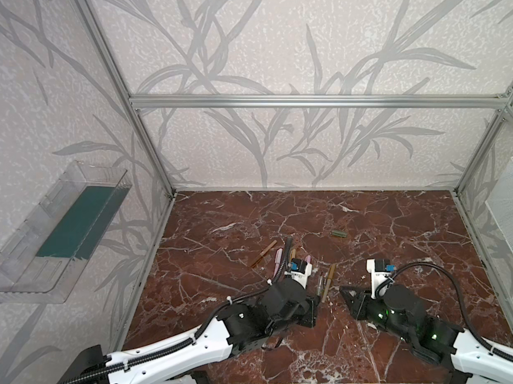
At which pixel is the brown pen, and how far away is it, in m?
(272, 244), 1.071 m
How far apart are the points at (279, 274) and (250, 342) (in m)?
0.131
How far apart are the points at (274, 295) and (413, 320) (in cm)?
27.3
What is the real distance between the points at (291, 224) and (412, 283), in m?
0.462
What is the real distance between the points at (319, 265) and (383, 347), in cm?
31.2
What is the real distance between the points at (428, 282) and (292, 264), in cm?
53.5
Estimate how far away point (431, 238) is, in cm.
109.2
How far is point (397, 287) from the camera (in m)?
0.613
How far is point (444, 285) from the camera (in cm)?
97.4
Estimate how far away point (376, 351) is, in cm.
84.3
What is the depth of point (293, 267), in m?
0.675
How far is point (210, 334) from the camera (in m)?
0.518
